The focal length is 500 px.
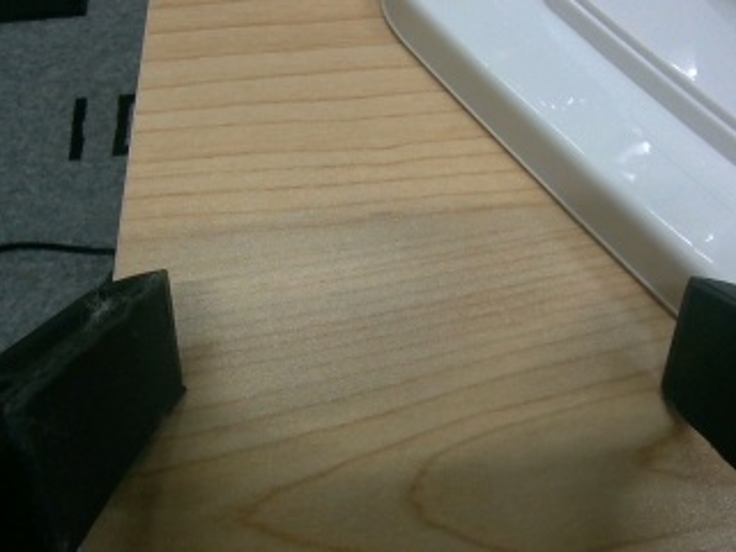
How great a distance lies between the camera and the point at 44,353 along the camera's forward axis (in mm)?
62

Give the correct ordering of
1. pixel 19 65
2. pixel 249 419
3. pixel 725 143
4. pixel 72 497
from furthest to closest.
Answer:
1. pixel 19 65
2. pixel 725 143
3. pixel 249 419
4. pixel 72 497

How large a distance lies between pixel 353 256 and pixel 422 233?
0.017 m

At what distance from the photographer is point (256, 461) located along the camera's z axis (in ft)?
0.307

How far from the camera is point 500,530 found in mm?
88

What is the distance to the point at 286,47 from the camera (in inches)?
5.41

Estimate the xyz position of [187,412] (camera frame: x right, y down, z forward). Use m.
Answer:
(-0.035, 0.027, 0.097)

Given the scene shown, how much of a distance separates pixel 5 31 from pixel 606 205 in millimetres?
1289

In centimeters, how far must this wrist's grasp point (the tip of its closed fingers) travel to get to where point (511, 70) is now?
6.1

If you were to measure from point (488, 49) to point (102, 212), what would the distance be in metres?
0.853

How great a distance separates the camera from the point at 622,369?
99 millimetres

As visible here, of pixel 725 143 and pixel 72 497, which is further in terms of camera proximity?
pixel 725 143

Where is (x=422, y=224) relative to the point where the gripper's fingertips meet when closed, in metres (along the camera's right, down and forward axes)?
(0.001, -0.019, 0.001)

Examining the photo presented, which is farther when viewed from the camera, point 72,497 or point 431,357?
point 431,357

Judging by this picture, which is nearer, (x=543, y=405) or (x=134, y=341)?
(x=134, y=341)

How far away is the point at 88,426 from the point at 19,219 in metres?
0.944

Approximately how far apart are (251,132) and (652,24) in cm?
11.5

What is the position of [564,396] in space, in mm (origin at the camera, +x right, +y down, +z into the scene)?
(39, 24, 98)

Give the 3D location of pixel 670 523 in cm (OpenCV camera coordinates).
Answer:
(5.4, 4.4, 8.8)

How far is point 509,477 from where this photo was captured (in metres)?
0.092

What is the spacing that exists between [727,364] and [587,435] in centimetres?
3.1

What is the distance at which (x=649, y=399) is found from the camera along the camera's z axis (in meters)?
0.097

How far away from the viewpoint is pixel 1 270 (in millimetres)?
793

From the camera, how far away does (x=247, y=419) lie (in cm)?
9.7

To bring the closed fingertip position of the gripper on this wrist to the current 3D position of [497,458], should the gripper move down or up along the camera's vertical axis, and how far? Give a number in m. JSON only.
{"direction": "down", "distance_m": 0.027}

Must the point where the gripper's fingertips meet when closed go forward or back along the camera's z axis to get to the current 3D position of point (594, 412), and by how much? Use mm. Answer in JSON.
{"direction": "back", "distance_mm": 17}

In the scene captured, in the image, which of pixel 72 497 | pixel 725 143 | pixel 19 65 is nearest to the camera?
pixel 72 497
